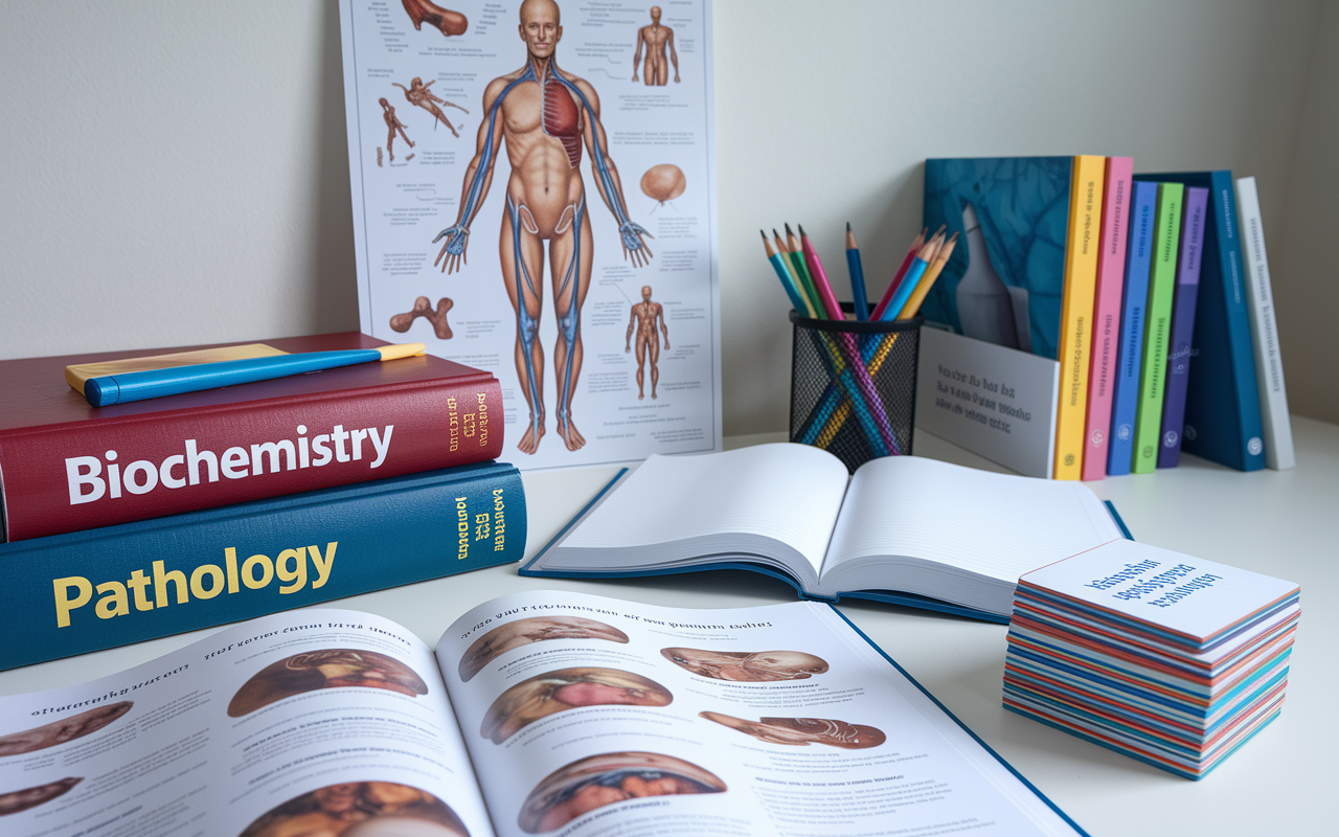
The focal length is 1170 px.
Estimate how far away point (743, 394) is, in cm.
100.7
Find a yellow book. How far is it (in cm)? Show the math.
Pixel: (1076, 312)
Edges: (1066, 478), (1088, 154)
Apparent span = √((1088 - 1066)² + (478 - 154)²) = 325 px
Real span ≈ 24.0 cm
Depth = focal length · real span / apparent span = 1170 · 24.0 / 325 = 86.4 cm
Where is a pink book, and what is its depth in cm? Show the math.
Pixel: (1106, 312)
Edges: (1093, 478), (1119, 157)
Apparent span = √((1119 - 1093)² + (478 - 157)²) = 322 px
Real span ≈ 24.0 cm
Depth = focal length · real span / apparent span = 1170 · 24.0 / 322 = 87.2 cm
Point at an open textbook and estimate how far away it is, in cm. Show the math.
Pixel: (837, 524)
Edges: (569, 524), (1121, 535)
Apparent span = √((1121 - 569)² + (535 - 524)²) = 552 px
Real span ≈ 33.1 cm
Depth = focal length · real span / apparent span = 1170 · 33.1 / 552 = 70.2 cm
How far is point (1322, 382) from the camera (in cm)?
112.8
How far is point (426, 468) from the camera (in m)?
0.69
